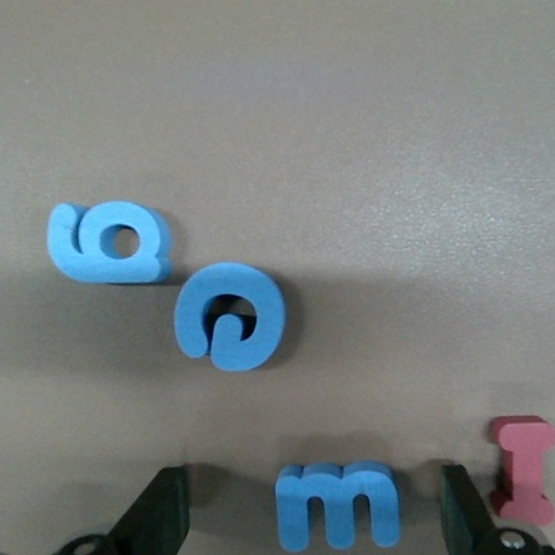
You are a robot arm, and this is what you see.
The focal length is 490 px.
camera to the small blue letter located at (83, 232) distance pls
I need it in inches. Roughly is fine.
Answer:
Around 5 in.
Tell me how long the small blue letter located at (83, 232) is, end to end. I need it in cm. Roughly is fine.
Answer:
I make the small blue letter located at (83, 232) about 3 cm.
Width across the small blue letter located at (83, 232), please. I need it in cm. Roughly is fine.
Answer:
Approximately 2 cm.
